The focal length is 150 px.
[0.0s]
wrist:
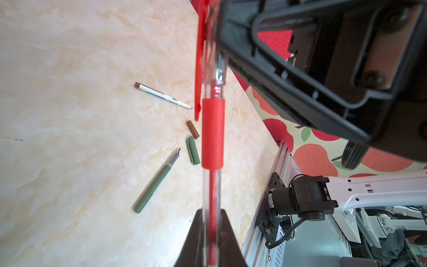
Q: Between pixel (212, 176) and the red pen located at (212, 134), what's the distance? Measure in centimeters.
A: 2
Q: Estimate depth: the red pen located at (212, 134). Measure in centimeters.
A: 6
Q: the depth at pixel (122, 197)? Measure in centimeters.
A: 21
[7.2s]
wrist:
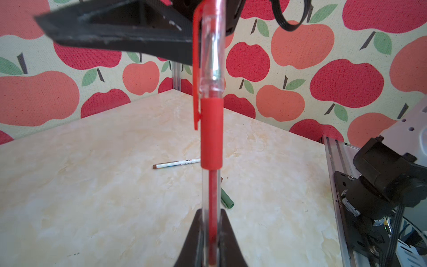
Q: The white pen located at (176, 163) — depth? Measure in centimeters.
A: 36
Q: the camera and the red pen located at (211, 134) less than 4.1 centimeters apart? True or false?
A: False.
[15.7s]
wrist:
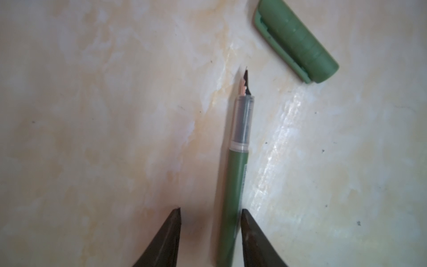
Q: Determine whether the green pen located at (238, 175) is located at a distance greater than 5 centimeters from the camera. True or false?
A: True.
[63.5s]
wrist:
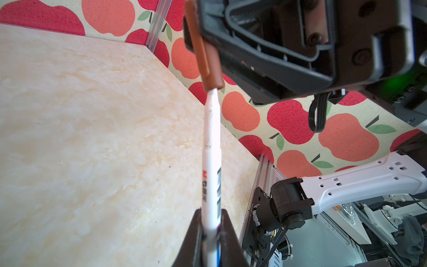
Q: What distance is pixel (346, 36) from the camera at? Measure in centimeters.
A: 8
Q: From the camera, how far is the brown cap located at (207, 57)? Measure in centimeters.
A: 7
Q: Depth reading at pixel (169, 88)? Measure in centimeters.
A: 58
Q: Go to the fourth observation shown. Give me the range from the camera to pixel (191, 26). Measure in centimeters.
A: 7
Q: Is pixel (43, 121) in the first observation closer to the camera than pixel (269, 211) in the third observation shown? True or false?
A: False.
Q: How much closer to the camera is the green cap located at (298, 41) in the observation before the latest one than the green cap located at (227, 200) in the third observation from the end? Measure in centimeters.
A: 21
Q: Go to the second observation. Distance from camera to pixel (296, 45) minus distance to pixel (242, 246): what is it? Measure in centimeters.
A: 27
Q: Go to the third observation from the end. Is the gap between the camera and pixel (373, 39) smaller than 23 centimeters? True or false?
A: False.
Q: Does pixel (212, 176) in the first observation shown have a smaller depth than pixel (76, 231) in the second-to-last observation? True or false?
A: True.
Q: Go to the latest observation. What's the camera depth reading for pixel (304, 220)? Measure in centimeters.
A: 32
